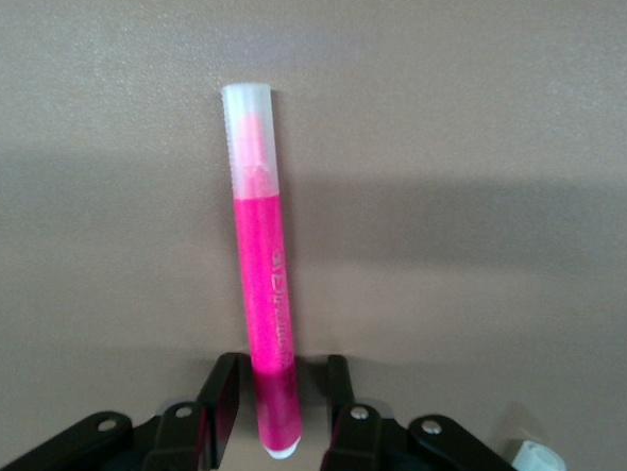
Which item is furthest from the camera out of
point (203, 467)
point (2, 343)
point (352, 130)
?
point (2, 343)

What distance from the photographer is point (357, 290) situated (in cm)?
14.8

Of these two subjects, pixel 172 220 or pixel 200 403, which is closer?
pixel 200 403

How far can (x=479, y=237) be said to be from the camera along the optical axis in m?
0.14

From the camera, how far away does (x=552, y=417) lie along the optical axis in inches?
6.19

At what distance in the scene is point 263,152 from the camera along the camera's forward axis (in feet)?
0.42

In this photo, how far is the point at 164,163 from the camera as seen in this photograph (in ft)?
0.46

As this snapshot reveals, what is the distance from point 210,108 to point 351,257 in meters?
0.07

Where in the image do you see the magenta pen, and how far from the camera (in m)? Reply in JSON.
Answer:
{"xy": [265, 315], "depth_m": 0.139}

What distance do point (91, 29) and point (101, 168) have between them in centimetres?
4.5

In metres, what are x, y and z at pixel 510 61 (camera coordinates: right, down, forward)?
(0.063, -0.056, 0.130)

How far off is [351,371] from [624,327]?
3.95 inches

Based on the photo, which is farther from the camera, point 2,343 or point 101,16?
point 2,343

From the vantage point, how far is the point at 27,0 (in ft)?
0.43

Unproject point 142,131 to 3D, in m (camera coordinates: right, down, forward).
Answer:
(-0.058, -0.035, 0.138)

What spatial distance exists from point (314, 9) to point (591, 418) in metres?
0.18

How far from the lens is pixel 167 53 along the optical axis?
0.13 meters

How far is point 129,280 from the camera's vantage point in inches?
5.90
